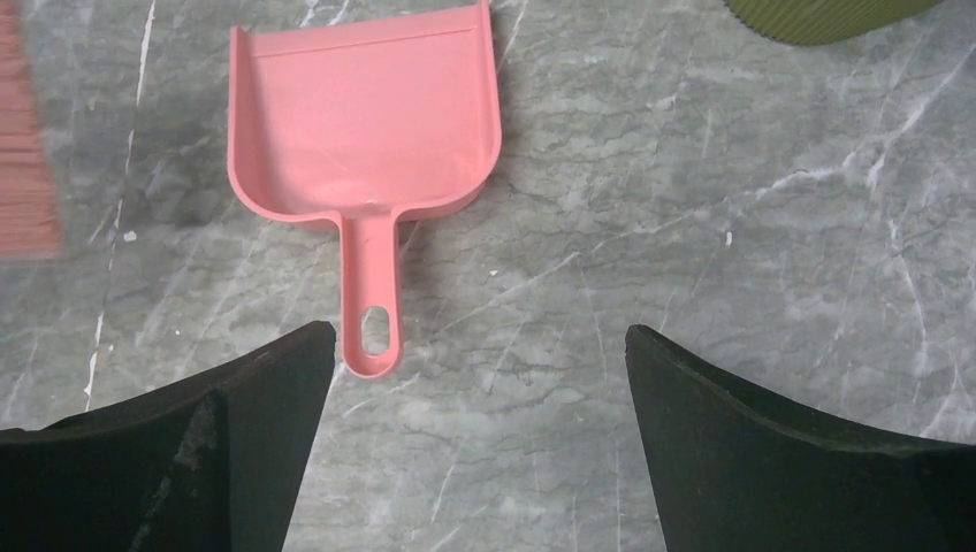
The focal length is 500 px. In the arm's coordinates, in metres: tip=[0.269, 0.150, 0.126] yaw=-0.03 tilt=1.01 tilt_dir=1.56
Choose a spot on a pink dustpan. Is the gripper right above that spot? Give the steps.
Pink dustpan: at (364, 117)
Where the gripper would land: (495, 339)
Error right in the image ≈ -0.073 m
Error up in the image ≈ 0.123 m
Image right, in the arm's axes = (cos(yaw), sin(yaw)) = (cos(-0.03), sin(-0.03)) = (1.000, -0.030)
Image up, in the arm's axes = (-sin(yaw), cos(yaw)) = (0.030, 1.000)
Move = error right · image right + error up · image up = -0.073 · (1.000, -0.030) + 0.123 · (0.030, 1.000) = (-0.069, 0.125) m
New position = tip + move = (0.269, 0.150) + (-0.069, 0.125) = (0.200, 0.275) m
Length of the move = √((-0.069)² + 0.125²) = 0.143 m
Lined up (within 0.02 m)? 0.143 ≥ 0.02, so no
